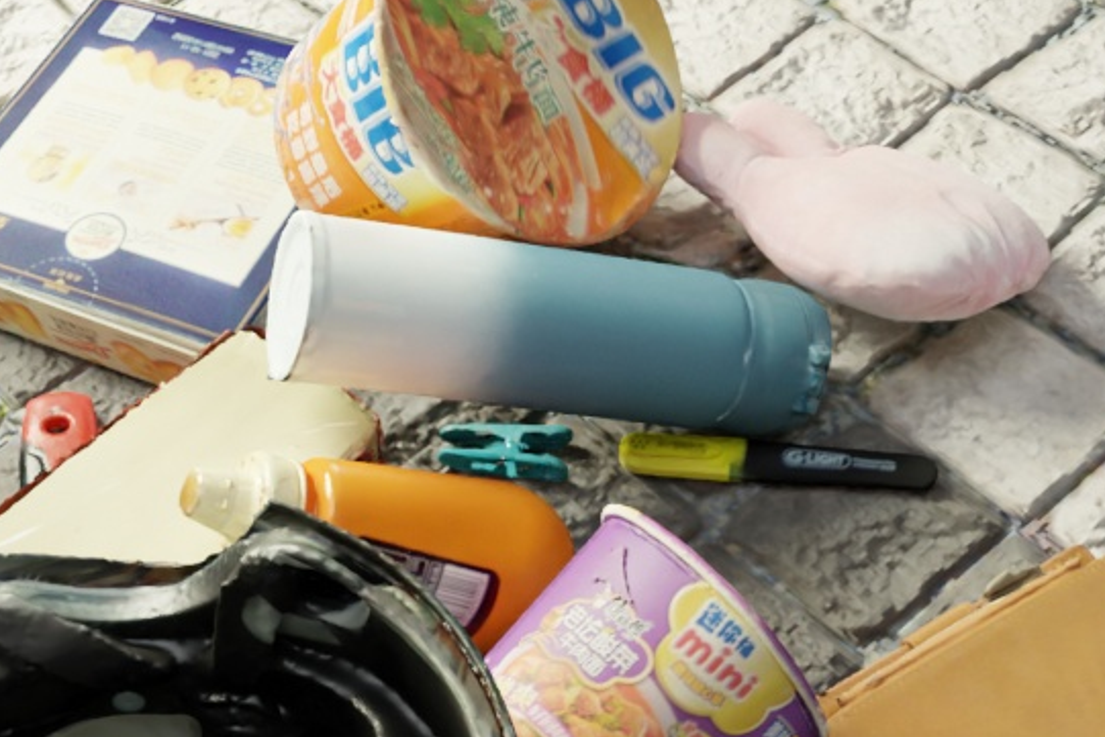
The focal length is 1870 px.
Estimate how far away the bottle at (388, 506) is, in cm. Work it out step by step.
Edge pixels: (194, 471), (523, 613)
Physical span across the view: about 13.0 cm
Span in pixels = sqrt((523 - 194)^2 + (613 - 471)^2) = 358 px
Depth = focal length * physical span / span in pixels = 1870 * 13.0 / 358 = 67.9 cm
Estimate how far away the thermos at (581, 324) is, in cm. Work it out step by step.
Edge pixels: (268, 292), (827, 367)
Physical span across the view: about 21.6 cm
Span in pixels = sqrt((827 - 268)^2 + (367 - 292)^2) = 564 px
Depth = focal length * physical span / span in pixels = 1870 * 21.6 / 564 = 71.6 cm
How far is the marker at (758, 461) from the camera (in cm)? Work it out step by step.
Edge pixels: (618, 451), (937, 479)
Physical span across the view: about 12.7 cm
Span in pixels = sqrt((937 - 618)^2 + (479 - 451)^2) = 320 px
Depth = focal length * physical span / span in pixels = 1870 * 12.7 / 320 = 74.2 cm
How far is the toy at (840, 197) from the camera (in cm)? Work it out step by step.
Edge pixels: (678, 150), (1037, 283)
Physical span across the view: about 15.8 cm
Span in pixels = sqrt((1037 - 678)^2 + (283 - 150)^2) = 383 px
Depth = focal length * physical span / span in pixels = 1870 * 15.8 / 383 = 77.1 cm
